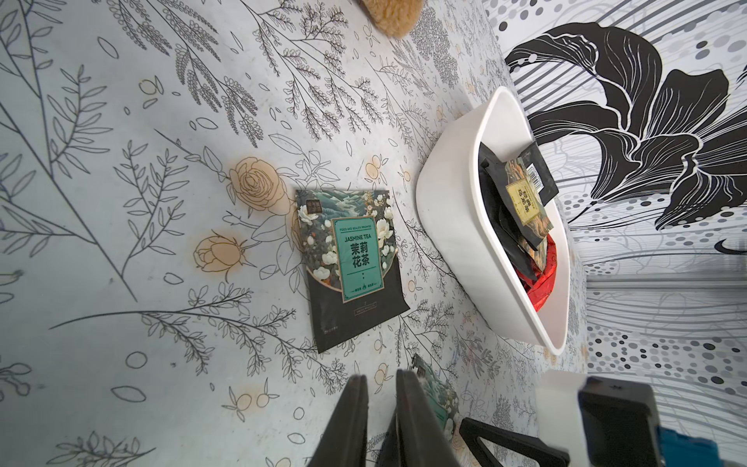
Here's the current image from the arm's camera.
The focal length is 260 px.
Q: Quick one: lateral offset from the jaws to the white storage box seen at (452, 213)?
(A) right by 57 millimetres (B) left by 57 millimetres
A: (A) right by 57 millimetres
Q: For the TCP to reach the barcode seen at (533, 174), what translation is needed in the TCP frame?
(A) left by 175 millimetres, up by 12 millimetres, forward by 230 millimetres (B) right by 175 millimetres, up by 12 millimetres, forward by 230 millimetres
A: (B) right by 175 millimetres, up by 12 millimetres, forward by 230 millimetres
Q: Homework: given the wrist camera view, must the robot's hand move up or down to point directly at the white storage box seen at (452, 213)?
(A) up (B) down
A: (A) up
